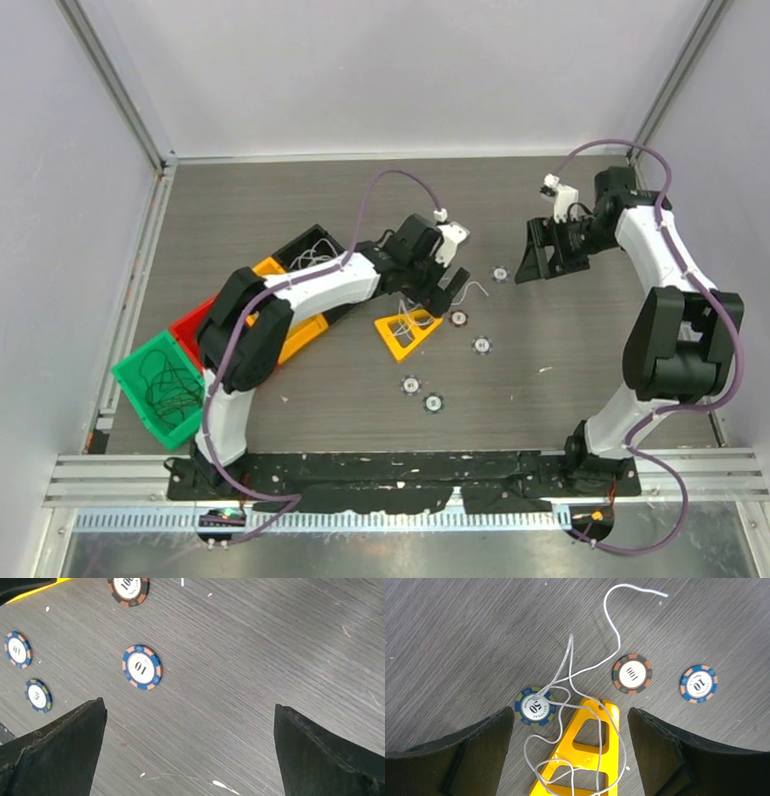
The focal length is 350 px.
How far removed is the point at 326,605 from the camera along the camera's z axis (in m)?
0.220

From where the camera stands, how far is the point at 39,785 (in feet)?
0.296

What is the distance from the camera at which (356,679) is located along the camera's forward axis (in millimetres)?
227

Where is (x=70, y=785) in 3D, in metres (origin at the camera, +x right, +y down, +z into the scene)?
(-0.039, 0.031, 0.112)

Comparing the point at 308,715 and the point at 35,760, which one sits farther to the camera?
the point at 308,715

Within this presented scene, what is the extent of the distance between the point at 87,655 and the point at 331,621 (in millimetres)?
219

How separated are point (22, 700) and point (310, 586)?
0.340 metres

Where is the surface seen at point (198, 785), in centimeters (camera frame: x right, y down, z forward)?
(0.6, 9.0, 32.6)

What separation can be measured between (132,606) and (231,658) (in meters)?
0.093

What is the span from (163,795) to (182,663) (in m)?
0.143

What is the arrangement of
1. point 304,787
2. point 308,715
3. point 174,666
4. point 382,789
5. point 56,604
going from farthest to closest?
point 56,604
point 174,666
point 308,715
point 304,787
point 382,789

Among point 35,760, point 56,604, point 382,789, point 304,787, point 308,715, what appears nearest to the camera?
point 382,789

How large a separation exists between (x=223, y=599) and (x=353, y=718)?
12.2 centimetres

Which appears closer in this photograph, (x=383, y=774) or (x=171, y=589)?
(x=383, y=774)

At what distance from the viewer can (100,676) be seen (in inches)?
13.19

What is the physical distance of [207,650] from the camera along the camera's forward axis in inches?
10.69

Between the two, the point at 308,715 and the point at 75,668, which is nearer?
the point at 308,715

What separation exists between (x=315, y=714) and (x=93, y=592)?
0.209 m

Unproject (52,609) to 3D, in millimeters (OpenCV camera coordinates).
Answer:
(-134, -75, 334)

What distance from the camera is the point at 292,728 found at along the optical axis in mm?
122

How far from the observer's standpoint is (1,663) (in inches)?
15.90

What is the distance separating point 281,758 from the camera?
138 millimetres

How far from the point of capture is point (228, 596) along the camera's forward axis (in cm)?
24.8
